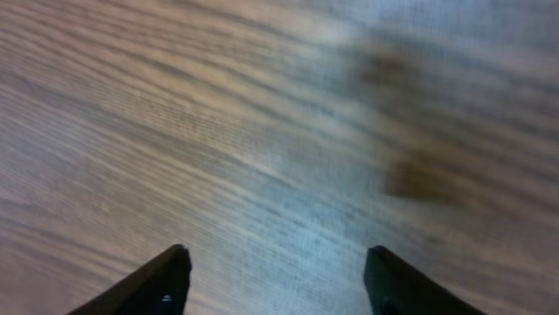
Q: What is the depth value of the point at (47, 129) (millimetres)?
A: The depth is 177 millimetres.
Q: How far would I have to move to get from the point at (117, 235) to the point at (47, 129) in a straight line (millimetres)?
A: Roughly 80 millimetres in a straight line.
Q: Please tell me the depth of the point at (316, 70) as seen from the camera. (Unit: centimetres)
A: Roughly 11.4 centimetres.
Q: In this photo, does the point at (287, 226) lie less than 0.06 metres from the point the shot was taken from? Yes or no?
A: No.
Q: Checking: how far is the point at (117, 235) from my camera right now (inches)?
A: 7.2 inches or so.
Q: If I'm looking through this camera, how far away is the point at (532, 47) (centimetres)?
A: 9.0 centimetres from the camera.
